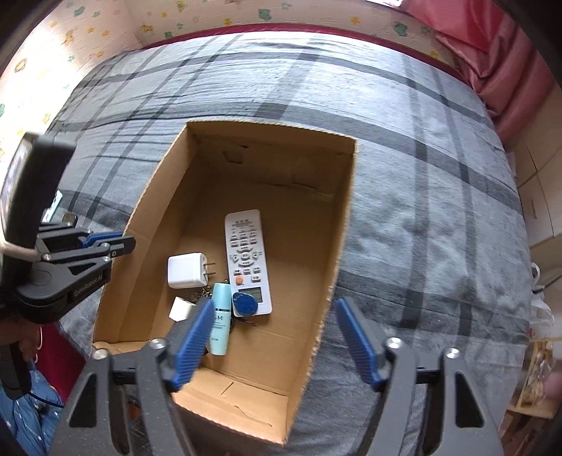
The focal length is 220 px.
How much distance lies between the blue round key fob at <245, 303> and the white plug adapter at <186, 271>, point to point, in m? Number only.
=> 0.084
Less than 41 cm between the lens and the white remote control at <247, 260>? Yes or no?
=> Yes.
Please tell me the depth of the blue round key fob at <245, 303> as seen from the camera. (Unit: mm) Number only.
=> 242
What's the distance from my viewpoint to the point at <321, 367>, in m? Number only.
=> 0.229
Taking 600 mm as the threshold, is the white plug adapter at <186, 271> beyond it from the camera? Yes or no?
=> No.
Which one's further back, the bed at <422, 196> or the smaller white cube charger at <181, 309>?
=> bed
